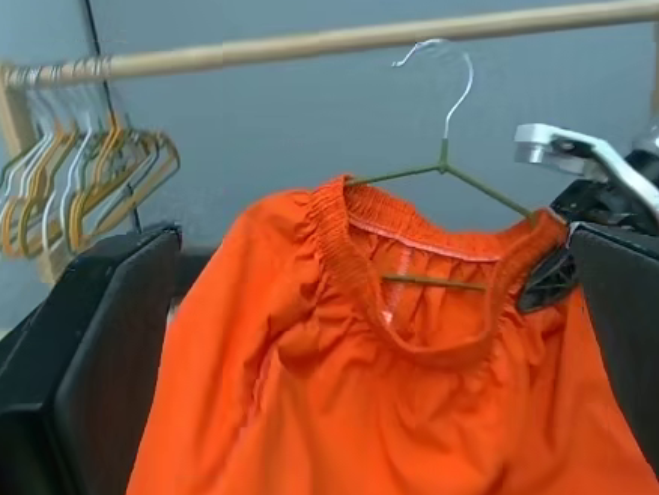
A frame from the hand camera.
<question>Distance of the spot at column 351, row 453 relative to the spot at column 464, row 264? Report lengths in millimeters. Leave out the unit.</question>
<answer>146</answer>
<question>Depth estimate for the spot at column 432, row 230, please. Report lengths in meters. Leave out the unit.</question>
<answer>0.408</answer>
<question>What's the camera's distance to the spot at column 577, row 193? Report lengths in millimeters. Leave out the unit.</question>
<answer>409</answer>
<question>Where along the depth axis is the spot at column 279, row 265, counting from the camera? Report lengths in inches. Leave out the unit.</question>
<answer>15.2</answer>
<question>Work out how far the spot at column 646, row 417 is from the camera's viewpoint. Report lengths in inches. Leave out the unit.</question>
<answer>3.5</answer>
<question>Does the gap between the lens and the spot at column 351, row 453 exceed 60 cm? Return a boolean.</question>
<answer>false</answer>
